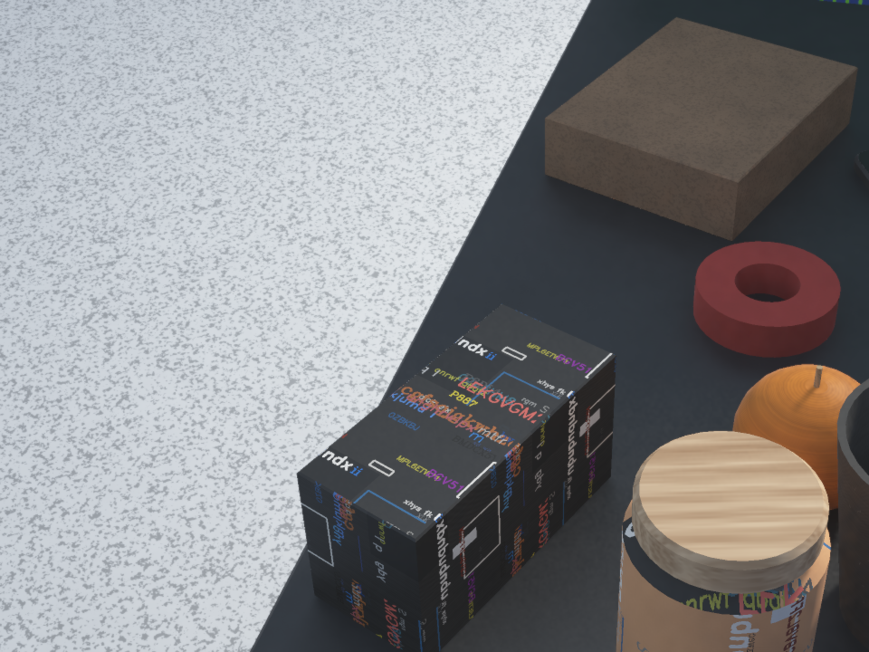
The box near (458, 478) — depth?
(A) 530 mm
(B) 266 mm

(A) 530 mm

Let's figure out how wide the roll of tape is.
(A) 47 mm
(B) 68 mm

(B) 68 mm

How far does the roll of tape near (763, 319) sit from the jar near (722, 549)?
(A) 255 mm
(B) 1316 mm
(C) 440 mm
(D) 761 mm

(A) 255 mm

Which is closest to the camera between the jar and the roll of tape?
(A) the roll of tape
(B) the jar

(B) the jar

